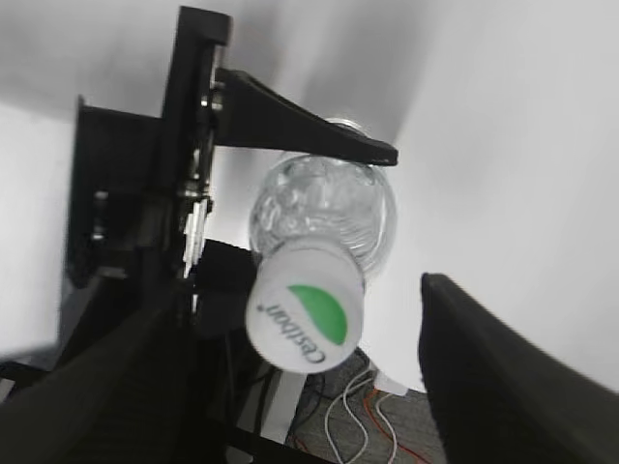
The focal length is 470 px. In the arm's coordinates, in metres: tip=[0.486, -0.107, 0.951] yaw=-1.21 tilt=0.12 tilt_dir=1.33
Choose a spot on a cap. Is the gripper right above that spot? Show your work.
Cap: at (305, 311)
Going straight down, the gripper lands at: (307, 313)
Gap right in the picture ≈ -0.001 m
Gap up in the picture ≈ 0.001 m
Picture right, in the arm's axes = (cos(yaw), sin(yaw)) = (cos(-1.21), sin(-1.21)) = (0.353, -0.936)
Picture up, in the arm's axes = (-sin(yaw), cos(yaw)) = (0.936, 0.353)
Move = gap right × picture right + gap up × picture up = -0.001 × (0.353, -0.936) + 0.001 × (0.936, 0.353) = (0.001, 0.001) m
Target = tip + move = (0.486, -0.107) + (0.001, 0.001) = (0.487, -0.106) m
Length of the move = √(0.001² + 0.001²) = 0.001 m
Lined up (within 0.02 m)? 0.001 < 0.02, so yes
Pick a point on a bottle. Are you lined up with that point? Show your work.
Bottle: at (325, 208)
Going straight down, the gripper lands at: (307, 313)
Gap right in the picture ≈ 0.001 m
Gap up in the picture ≈ 0.006 m
Picture right, in the arm's axes = (cos(yaw), sin(yaw)) = (cos(-1.21), sin(-1.21)) = (0.353, -0.936)
Picture up, in the arm's axes = (-sin(yaw), cos(yaw)) = (0.936, 0.353)
Move = gap right × picture right + gap up × picture up = 0.001 × (0.353, -0.936) + 0.006 × (0.936, 0.353) = (0.006, 0.001) m
Target = tip + move = (0.486, -0.107) + (0.006, 0.001) = (0.492, -0.106) m
Length of the move = √(0.006² + 0.001²) = 0.006 m
Lined up (within 0.02 m)? 0.006 < 0.02, so yes
